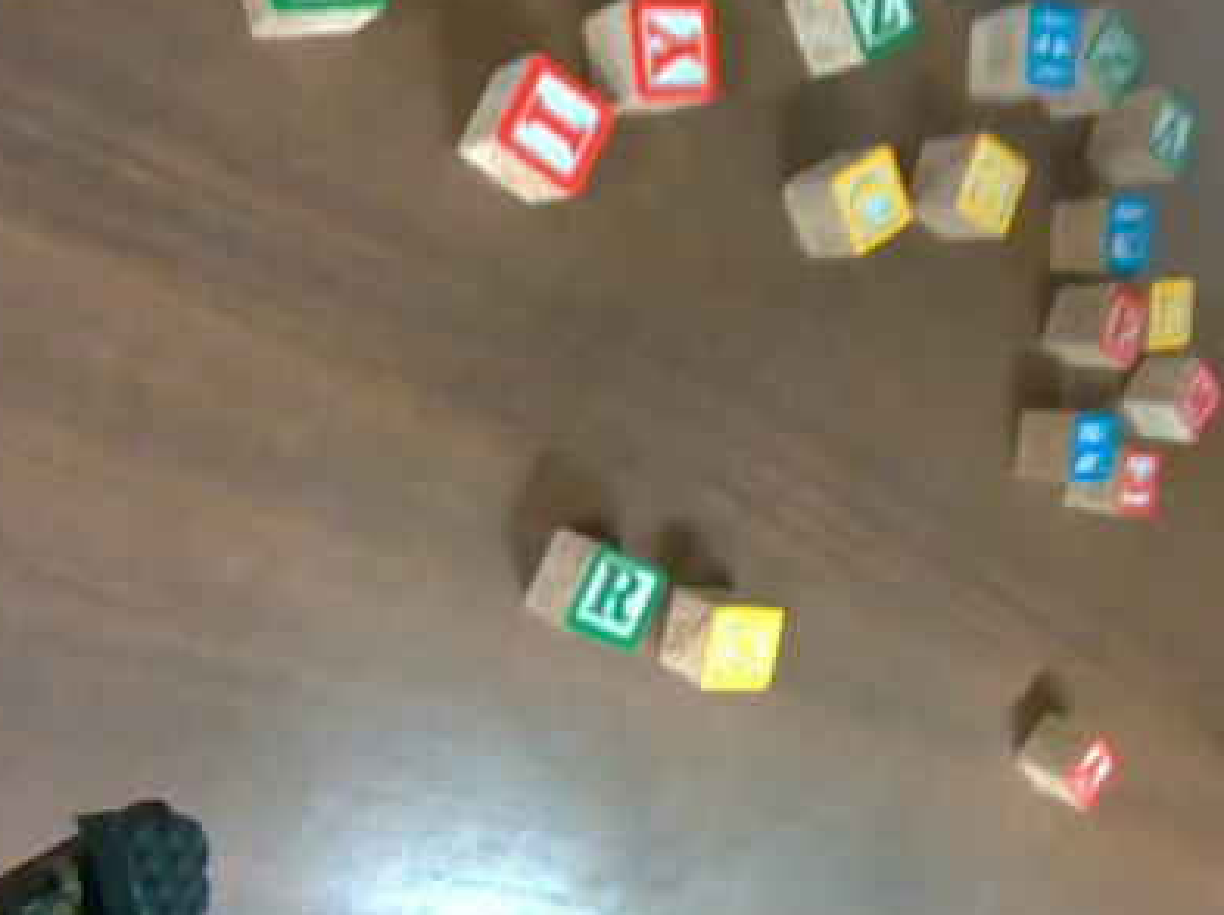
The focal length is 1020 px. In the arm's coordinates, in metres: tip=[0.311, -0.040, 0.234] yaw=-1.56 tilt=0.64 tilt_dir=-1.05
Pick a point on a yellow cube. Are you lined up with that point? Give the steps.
Yellow cube: at (727, 648)
Where the gripper would land, going straight down: (245, 496)
Gap right in the image ≈ 0.152 m
Gap up in the image ≈ -0.064 m
Image right, in the arm's axes = (cos(yaw), sin(yaw)) = (cos(-1.56), sin(-1.56)) = (0.011, -1.000)
Image up, in the arm's axes = (-sin(yaw), cos(yaw)) = (1.000, 0.011)
Move = gap right · image right + gap up · image up = 0.152 · (0.011, -1.000) + (-0.064) · (1.000, 0.011) = (-0.062, -0.153) m
New position = tip + move = (0.311, -0.040) + (-0.062, -0.153) = (0.249, -0.193) m
Distance to move = √((-0.062)² + (-0.153)²) = 0.165 m
Lined up (within 0.02 m)? 0.165 ≥ 0.02, so no
